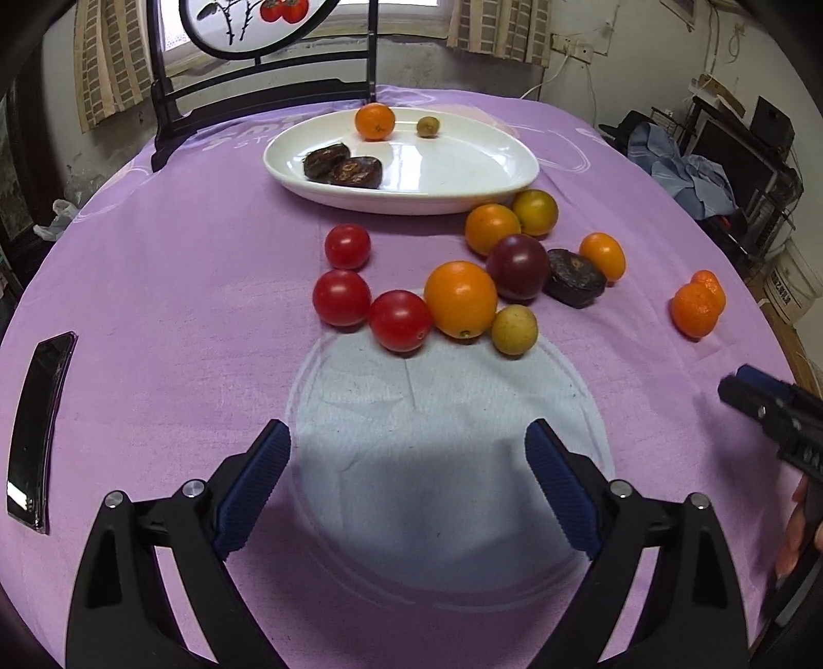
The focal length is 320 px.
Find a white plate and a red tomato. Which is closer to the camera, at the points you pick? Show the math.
White plate: at (472, 163), depth: about 28.2 cm
Red tomato: at (401, 321), depth: about 14.2 cm
Comparison: 14.2 < 28.2
Answer: red tomato
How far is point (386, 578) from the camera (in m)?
0.097
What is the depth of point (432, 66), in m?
0.770
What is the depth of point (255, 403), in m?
0.137
